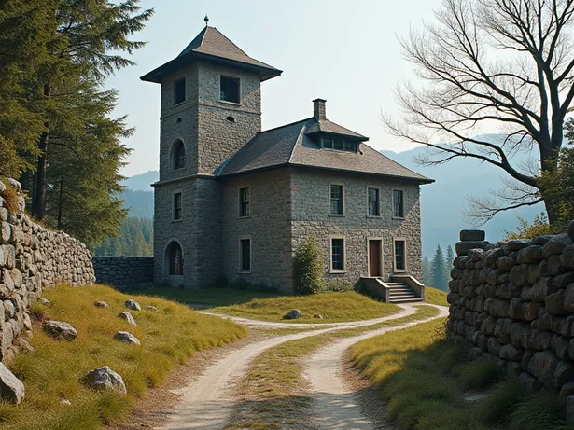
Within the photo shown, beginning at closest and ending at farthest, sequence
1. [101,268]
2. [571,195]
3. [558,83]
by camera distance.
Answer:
1. [571,195]
2. [558,83]
3. [101,268]

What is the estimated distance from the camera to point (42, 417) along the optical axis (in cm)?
575

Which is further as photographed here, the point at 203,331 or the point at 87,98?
the point at 87,98

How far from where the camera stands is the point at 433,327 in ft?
50.0

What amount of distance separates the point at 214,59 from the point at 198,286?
12.0 m

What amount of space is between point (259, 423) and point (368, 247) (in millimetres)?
22501

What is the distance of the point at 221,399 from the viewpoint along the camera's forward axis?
27.8ft

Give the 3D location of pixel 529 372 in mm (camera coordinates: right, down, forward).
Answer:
(2992, 1945, 6787)

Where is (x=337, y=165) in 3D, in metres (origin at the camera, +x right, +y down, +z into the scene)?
(2.50, -2.45, 27.58)

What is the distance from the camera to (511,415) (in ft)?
19.4

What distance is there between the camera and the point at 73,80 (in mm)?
21945

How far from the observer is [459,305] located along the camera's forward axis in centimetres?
1088

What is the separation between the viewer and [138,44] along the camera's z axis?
23595 mm

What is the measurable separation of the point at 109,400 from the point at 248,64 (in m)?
25.8

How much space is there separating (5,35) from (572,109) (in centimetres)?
1372

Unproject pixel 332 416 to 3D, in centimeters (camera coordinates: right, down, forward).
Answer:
(62, 274, 747)

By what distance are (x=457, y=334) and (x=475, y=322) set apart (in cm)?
130

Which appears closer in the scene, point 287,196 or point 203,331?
point 203,331

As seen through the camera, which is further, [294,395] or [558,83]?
[558,83]

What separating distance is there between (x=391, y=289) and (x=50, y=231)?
60.2 feet

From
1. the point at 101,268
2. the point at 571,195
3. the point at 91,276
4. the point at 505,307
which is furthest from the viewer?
the point at 101,268

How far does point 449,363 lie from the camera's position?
9.44m

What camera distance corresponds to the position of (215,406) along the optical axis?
26.4 ft
